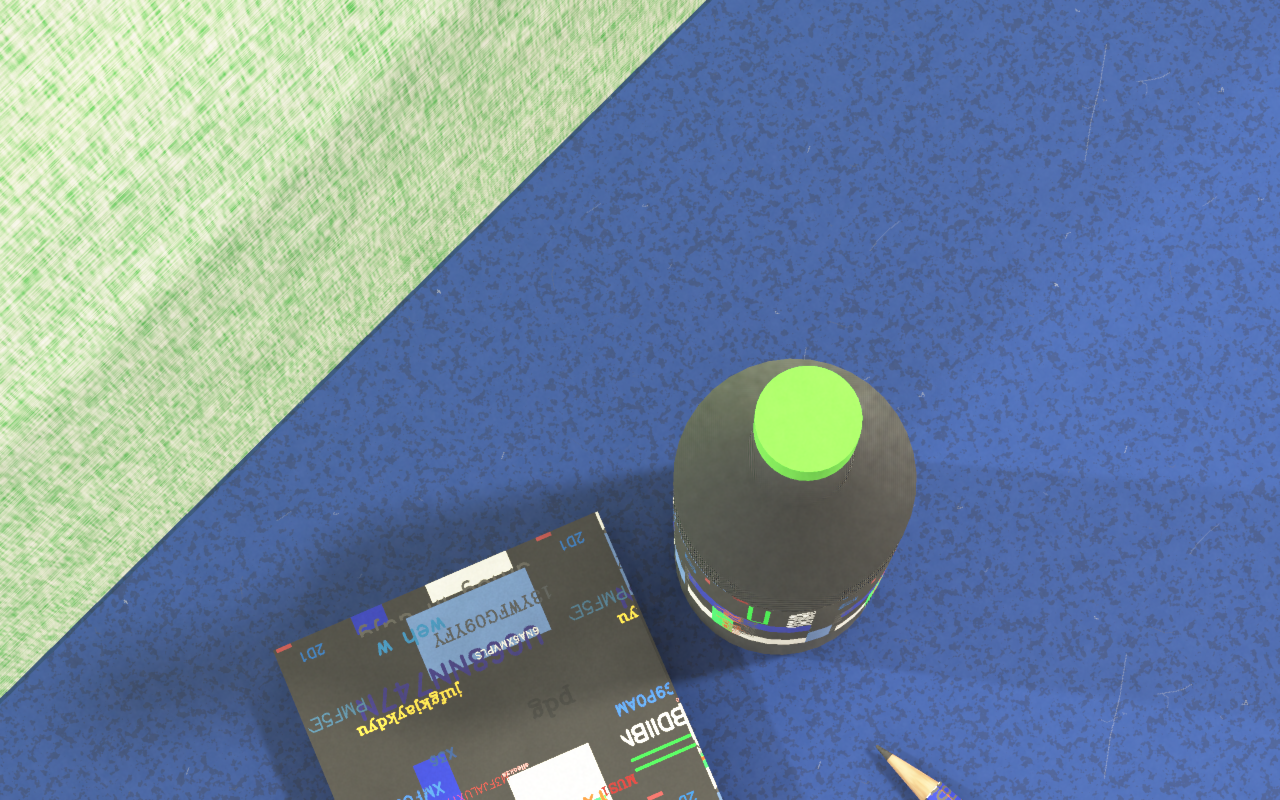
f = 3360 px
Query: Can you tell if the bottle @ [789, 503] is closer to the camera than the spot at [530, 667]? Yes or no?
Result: yes
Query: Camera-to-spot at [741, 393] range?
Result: 1.03m
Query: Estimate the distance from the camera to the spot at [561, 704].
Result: 1.20m
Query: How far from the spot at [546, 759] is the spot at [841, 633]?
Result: 0.12m
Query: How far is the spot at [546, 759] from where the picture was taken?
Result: 1.20m
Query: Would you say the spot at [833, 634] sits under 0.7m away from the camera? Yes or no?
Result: no
